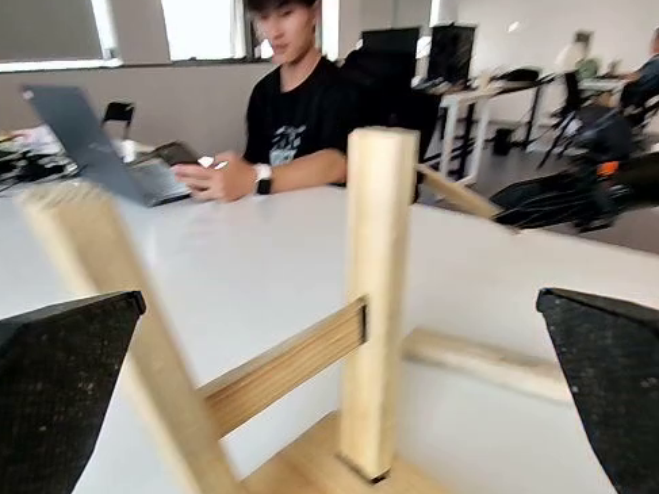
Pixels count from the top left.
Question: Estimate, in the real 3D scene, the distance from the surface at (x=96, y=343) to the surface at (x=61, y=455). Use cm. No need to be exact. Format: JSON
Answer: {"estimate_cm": 2}

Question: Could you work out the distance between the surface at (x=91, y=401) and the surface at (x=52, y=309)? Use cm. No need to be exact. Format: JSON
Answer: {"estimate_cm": 2}

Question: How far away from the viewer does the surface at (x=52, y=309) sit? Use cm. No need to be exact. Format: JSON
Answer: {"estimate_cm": 7}

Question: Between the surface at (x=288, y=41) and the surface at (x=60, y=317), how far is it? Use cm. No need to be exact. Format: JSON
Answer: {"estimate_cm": 100}

